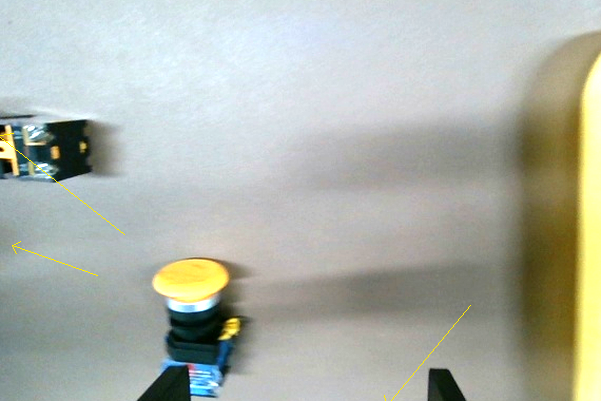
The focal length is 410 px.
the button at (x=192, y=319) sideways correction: Left: 2.7 inches
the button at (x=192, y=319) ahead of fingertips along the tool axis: 2.4 inches
